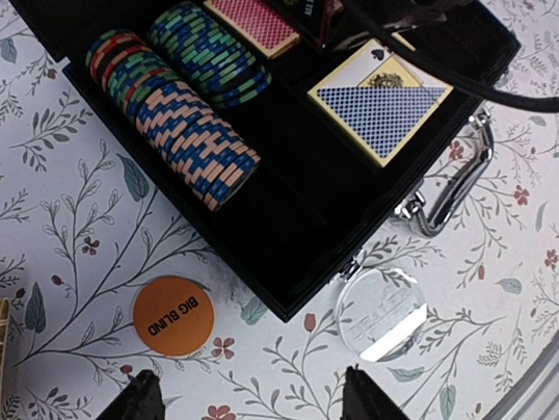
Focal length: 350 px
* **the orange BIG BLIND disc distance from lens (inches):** 8
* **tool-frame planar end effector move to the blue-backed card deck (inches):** 3 right, then 2 up
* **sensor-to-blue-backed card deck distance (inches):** 8
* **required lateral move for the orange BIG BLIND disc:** left
